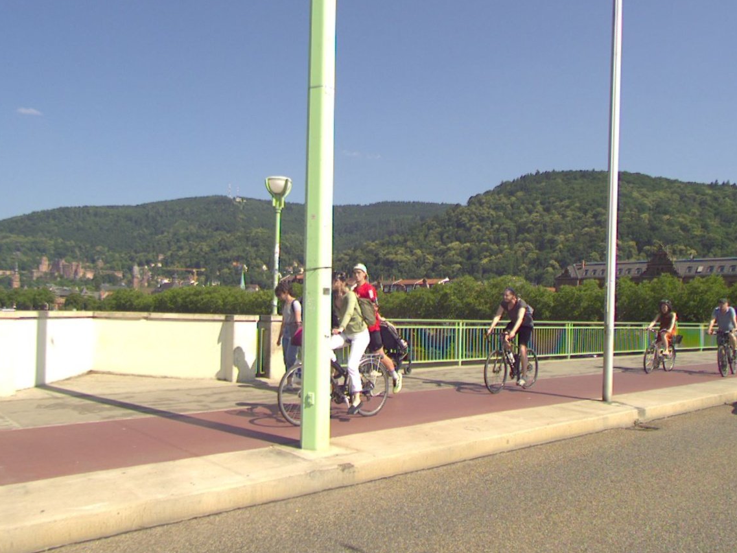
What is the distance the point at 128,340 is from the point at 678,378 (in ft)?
36.5

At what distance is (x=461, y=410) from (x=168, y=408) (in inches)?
150

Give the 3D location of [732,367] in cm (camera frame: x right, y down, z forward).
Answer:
(928, 226, 1704)

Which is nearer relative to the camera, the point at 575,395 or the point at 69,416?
the point at 69,416

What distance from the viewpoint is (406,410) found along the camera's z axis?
331 inches

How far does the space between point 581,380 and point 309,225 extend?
8278 mm

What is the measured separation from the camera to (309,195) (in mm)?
6245

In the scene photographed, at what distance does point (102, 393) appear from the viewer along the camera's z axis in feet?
28.5

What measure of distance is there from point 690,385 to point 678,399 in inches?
85.7

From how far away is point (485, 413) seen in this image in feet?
27.5

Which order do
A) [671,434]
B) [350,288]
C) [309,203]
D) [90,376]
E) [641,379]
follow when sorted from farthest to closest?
[641,379], [90,376], [671,434], [350,288], [309,203]

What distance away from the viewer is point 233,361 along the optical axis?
10640mm

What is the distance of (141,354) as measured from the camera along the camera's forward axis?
10.9 m

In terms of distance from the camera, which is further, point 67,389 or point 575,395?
point 575,395

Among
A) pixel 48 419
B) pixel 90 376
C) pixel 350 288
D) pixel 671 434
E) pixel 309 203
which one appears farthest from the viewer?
pixel 90 376

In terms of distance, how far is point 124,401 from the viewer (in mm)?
8168

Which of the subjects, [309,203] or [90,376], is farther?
[90,376]

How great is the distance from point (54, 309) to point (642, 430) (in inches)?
357

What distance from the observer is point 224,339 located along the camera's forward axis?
1082 centimetres

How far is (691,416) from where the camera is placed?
1020 centimetres

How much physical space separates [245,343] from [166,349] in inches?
54.7

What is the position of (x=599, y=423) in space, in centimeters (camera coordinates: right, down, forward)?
(309, 190, 879)

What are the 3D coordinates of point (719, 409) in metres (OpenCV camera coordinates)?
(5.80, 2.13, 11.00)
